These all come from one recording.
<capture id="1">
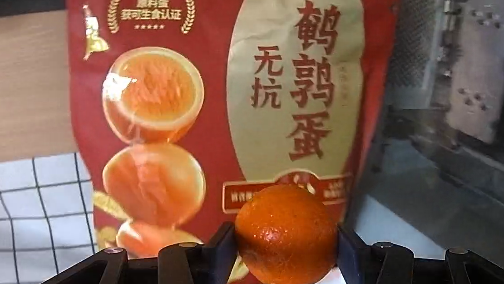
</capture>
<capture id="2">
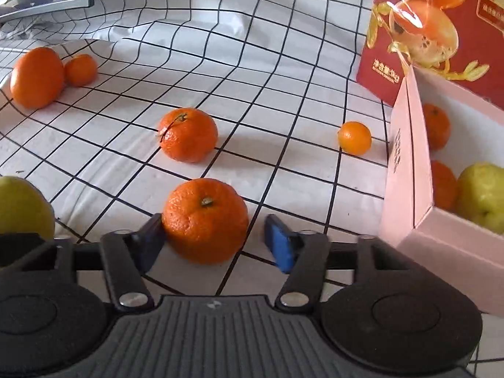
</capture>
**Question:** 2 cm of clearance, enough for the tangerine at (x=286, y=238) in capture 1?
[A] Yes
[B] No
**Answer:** [B] No

